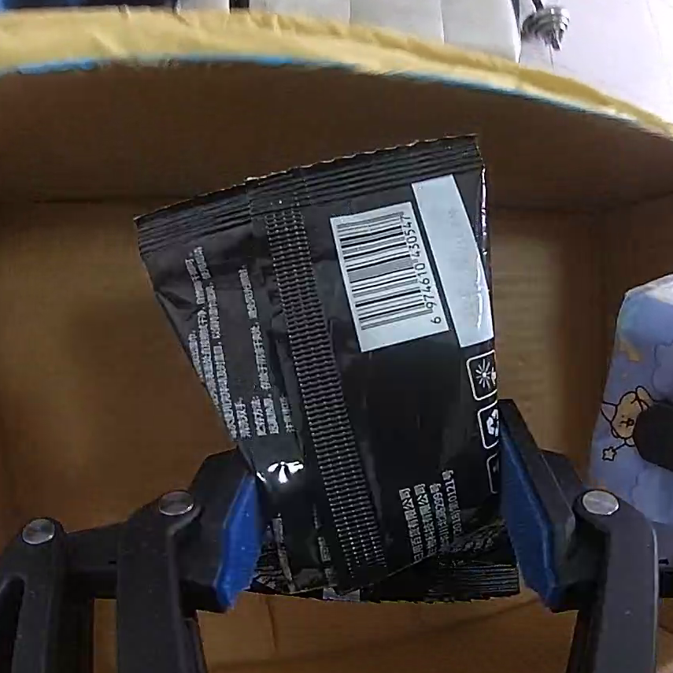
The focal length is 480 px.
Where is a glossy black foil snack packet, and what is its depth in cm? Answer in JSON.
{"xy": [325, 297], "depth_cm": 8.9}
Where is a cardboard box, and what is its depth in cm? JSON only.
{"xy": [75, 414], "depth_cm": 15.7}
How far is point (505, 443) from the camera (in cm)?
9.2
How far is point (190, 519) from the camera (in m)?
0.072
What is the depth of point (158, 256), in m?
0.087
